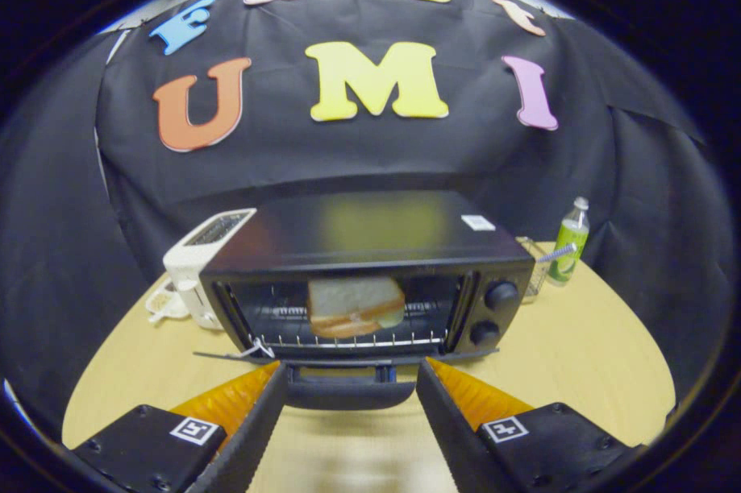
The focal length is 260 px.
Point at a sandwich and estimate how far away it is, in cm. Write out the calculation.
Pixel: (356, 305)
Edge pixels: (308, 310), (404, 305)
Size in pixels = √((404 − 308)² + (310 − 305)²) = 96 px
Real size ≈ 10.4 cm
Distance from the camera = focal length × real size / size in pixels = 260 × 10.4 / 96 = 28.2 cm
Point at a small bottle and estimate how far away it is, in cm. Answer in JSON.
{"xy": [568, 235], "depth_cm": 37.3}
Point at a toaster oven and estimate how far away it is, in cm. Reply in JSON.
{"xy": [365, 275], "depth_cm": 21.3}
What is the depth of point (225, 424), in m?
0.074
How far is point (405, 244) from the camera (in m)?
0.239
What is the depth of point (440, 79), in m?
0.499
